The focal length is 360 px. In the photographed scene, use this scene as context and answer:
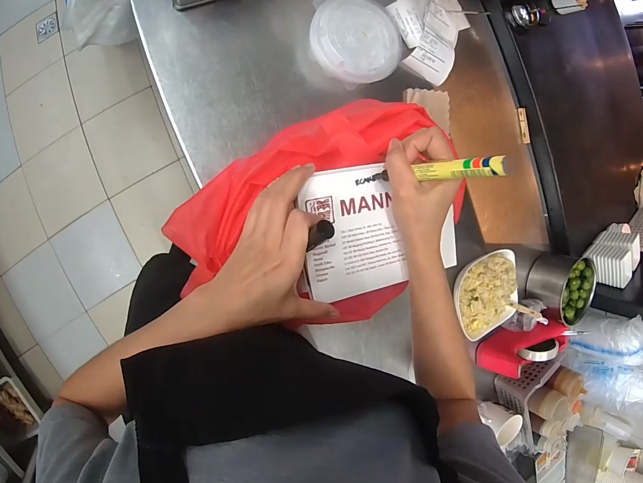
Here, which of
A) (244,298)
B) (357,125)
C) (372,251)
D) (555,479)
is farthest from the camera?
(555,479)

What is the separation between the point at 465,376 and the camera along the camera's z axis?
1.173ft

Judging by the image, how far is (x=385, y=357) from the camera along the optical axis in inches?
23.22

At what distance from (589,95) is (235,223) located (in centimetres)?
88.4

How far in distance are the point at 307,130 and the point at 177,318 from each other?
0.819ft

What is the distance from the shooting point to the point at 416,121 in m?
0.390

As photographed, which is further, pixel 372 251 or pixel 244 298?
pixel 372 251

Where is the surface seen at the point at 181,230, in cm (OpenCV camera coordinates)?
(-15.4, -1.2, 36.7)

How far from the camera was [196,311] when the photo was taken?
292 mm

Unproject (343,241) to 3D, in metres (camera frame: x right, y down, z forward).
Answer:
(0.021, 0.000, 0.341)

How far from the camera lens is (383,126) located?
39.6 cm

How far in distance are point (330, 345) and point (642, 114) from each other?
1.221m

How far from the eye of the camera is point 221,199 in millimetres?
375

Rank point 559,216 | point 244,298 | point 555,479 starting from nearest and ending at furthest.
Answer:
point 244,298 → point 559,216 → point 555,479

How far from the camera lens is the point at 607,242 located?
0.648 meters

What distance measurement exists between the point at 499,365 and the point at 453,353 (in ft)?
1.143

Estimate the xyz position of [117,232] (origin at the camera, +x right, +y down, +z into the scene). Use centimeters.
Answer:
(-76.2, -3.1, 116.2)

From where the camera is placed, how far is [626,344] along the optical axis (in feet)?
1.737

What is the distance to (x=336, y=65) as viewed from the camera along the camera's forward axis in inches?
16.92

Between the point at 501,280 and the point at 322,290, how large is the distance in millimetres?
380

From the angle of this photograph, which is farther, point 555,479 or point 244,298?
point 555,479

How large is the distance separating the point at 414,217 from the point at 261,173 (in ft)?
0.575

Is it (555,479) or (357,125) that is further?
(555,479)
